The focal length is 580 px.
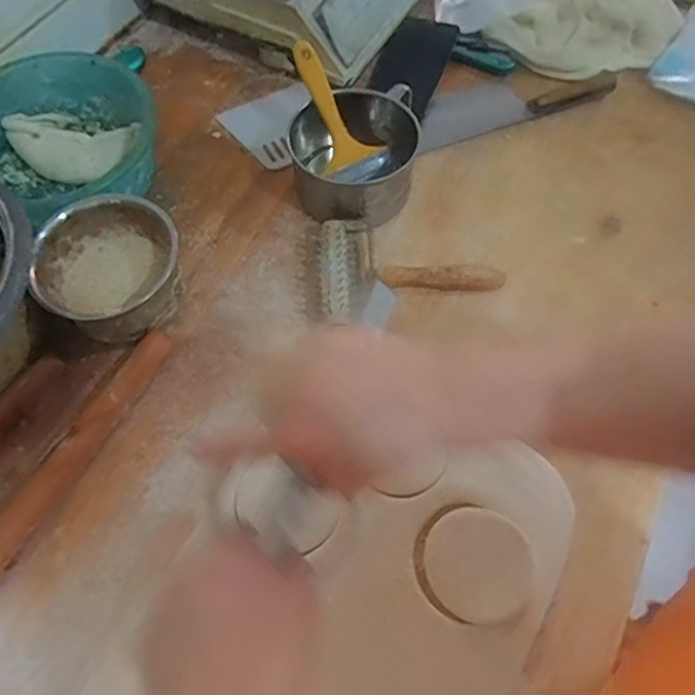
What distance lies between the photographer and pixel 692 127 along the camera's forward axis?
71.2 cm

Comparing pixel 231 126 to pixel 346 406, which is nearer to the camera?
pixel 346 406

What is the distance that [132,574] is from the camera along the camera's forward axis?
19.11 inches

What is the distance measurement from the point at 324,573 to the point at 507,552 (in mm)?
159

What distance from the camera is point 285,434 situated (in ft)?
1.026

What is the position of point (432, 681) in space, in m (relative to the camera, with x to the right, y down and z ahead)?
(0.064, 0.251, 0.440)

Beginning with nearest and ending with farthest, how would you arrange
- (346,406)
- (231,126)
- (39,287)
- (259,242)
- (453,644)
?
(346,406)
(453,644)
(39,287)
(259,242)
(231,126)

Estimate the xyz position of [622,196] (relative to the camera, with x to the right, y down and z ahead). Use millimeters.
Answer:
(319, -174, 676)

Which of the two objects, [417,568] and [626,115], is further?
[626,115]

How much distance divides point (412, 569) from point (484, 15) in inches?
26.76

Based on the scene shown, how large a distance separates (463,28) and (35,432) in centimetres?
70.3

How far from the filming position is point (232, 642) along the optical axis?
0.276 meters

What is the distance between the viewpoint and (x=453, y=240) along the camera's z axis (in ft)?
2.135

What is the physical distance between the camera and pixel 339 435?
1.021 feet

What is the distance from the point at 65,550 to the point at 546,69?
766 millimetres

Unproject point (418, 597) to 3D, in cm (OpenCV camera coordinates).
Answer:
(5.8, 20.2, 47.2)

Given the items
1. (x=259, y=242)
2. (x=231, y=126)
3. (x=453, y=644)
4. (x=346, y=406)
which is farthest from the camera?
(x=231, y=126)

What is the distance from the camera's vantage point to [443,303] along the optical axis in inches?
24.08

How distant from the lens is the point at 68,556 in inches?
19.27

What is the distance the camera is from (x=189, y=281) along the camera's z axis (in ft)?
2.032

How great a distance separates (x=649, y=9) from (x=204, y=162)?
58.4cm

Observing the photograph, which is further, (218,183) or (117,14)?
(117,14)

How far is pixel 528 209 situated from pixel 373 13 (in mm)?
319
